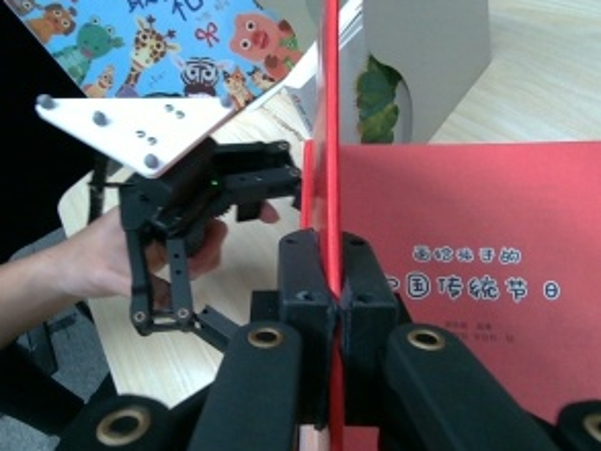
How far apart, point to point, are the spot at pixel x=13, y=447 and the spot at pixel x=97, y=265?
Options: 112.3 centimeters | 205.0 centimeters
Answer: 112.3 centimeters
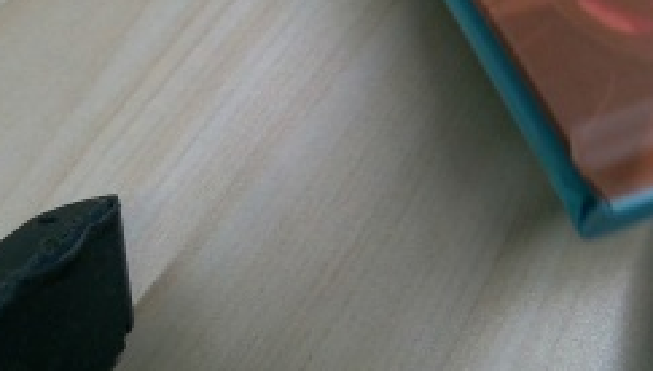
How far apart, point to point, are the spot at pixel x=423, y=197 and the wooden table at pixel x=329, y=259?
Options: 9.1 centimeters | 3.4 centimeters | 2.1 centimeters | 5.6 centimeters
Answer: 2.1 centimeters
